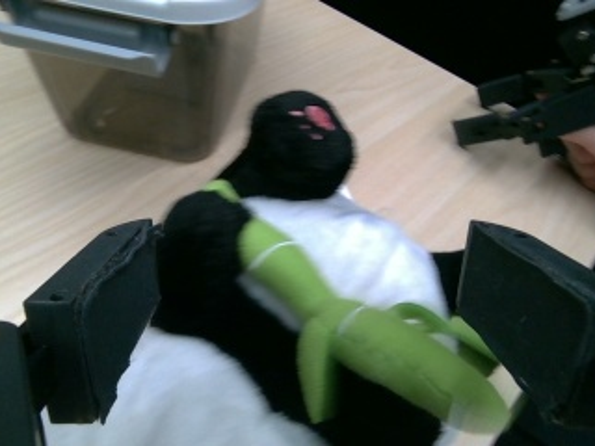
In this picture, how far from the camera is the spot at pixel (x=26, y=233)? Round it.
Somewhere near 10 in.
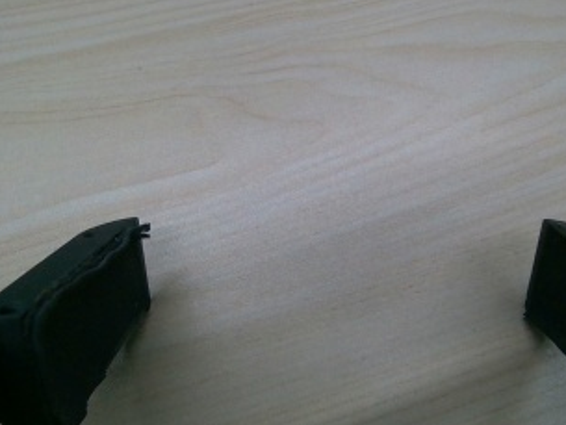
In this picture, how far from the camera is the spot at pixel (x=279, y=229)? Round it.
Somewhere near 4 in.
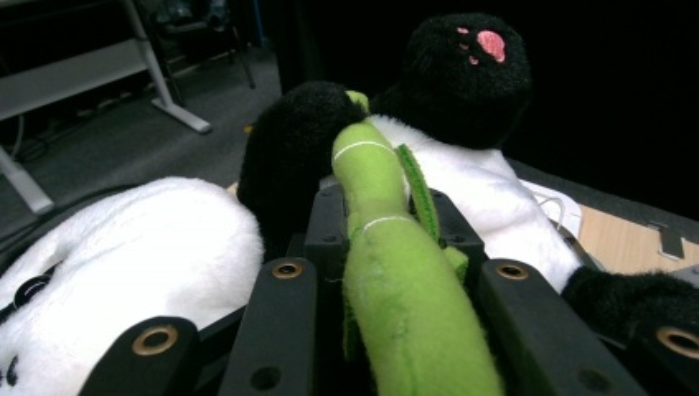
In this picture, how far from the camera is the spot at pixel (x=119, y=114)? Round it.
Somewhere near 78 in.
